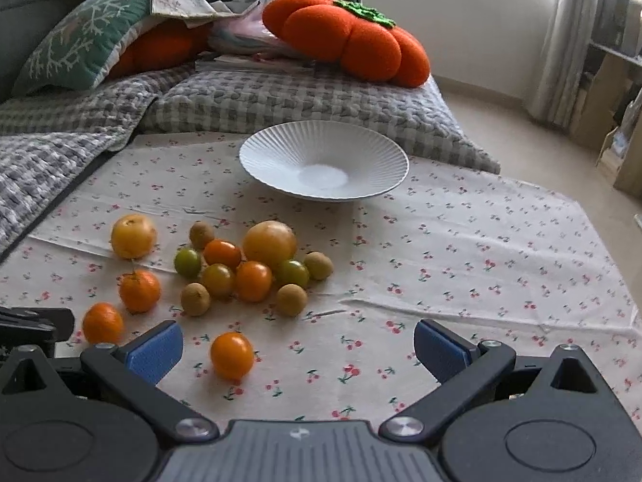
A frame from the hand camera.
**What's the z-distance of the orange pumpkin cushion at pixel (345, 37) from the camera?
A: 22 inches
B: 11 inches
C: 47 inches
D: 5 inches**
A

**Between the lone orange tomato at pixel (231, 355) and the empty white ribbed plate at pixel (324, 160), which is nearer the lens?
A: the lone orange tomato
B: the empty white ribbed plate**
A

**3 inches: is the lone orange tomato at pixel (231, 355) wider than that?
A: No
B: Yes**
A

